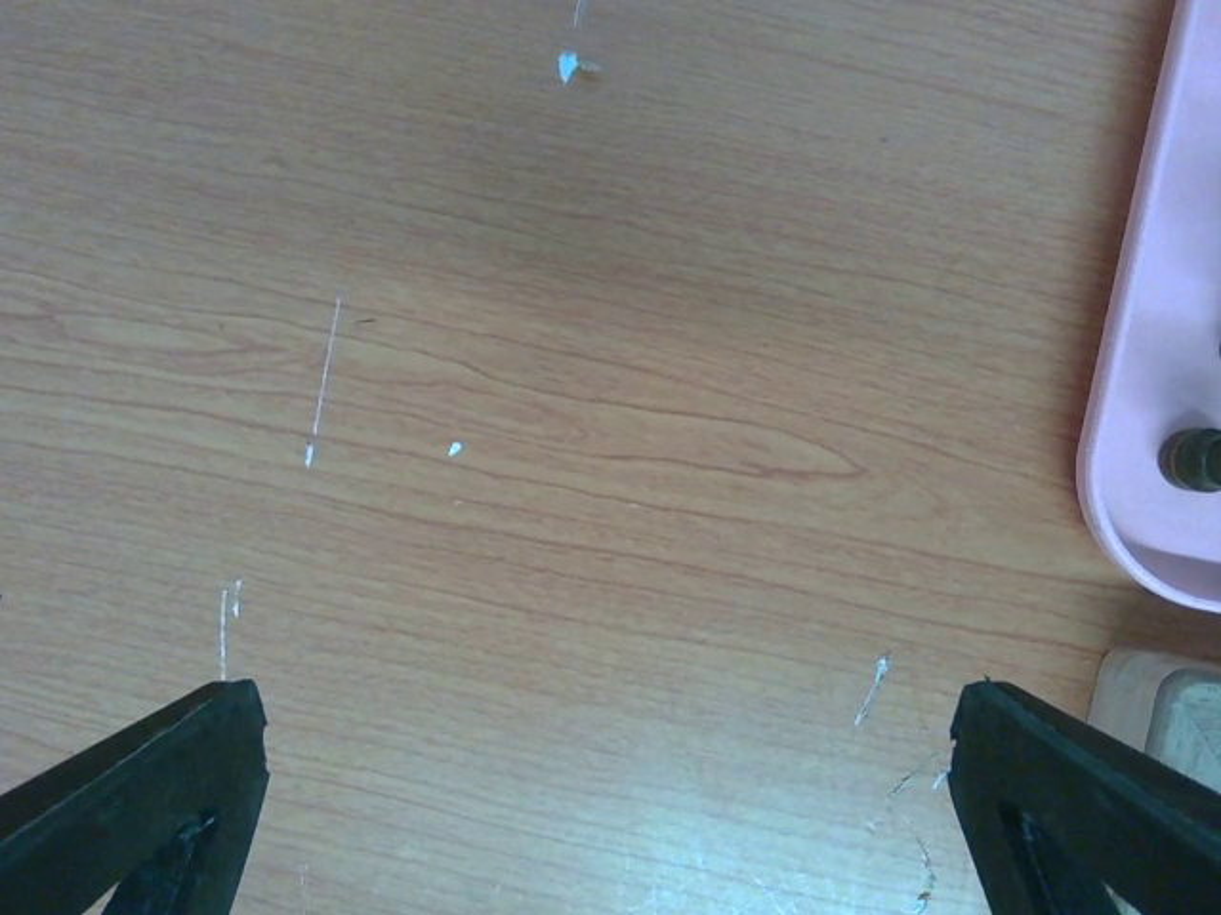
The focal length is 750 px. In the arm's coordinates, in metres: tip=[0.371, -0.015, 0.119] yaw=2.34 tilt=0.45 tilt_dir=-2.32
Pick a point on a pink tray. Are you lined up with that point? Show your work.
Pink tray: pixel (1158, 361)
Spot straight below the gripper: (618, 595)
Gap right in the picture ~ 0.140 m
Gap up in the picture ~ 0.062 m
Picture right, in the arm's axes = (cos(yaw), sin(yaw)) = (cos(2.34), sin(2.34)) = (-0.696, 0.718)
Picture up, in the arm's axes = (-sin(yaw), cos(yaw)) = (-0.718, -0.696)
Move = gap right * picture right + gap up * picture up = 0.140 * (-0.696, 0.718) + 0.062 * (-0.718, -0.696) = (-0.142, 0.057) m
New position = tip + move = (0.371, -0.015) + (-0.142, 0.057) = (0.229, 0.042) m
Length of the move = sqrt((-0.142)**2 + 0.057**2) = 0.153 m
Lined up (within 0.02 m)? 0.153 >= 0.02, so no
